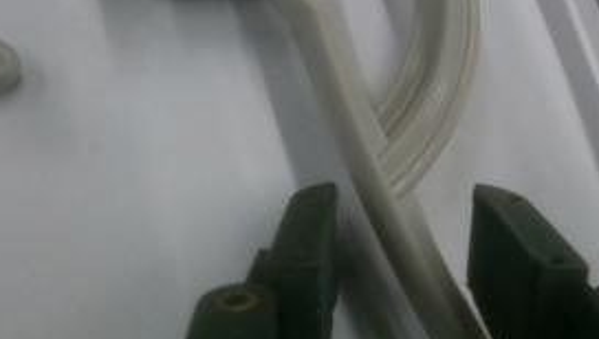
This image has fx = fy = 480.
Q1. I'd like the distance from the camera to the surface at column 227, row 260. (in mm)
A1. Around 107 mm.

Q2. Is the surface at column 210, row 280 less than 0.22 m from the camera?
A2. Yes.

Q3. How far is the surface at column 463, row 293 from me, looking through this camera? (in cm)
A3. Around 9.9 cm.

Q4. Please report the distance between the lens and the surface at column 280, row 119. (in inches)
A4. Around 4.7 in.

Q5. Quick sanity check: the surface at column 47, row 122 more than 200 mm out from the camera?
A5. No.

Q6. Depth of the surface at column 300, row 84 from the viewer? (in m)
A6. Around 0.124 m.

